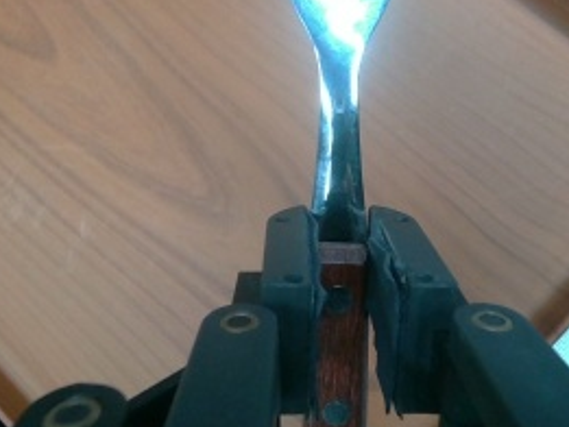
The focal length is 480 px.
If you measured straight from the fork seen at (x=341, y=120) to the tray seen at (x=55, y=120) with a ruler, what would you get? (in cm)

16.2 centimeters

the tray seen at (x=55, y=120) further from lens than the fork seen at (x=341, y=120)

yes

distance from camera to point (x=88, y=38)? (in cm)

21.2 centimeters

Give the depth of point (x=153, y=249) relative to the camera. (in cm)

19.8 centimeters

